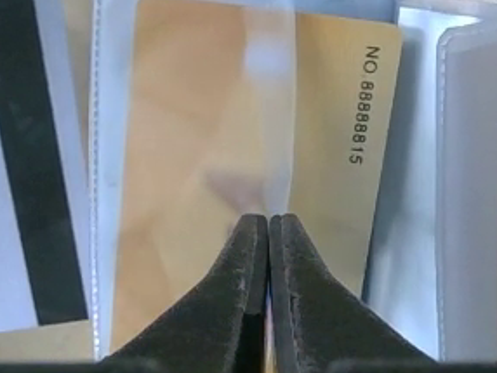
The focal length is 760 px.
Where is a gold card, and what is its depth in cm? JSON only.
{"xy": [204, 129], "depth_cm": 15.3}
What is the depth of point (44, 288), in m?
0.178
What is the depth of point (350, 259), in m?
0.158
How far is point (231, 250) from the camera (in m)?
0.121
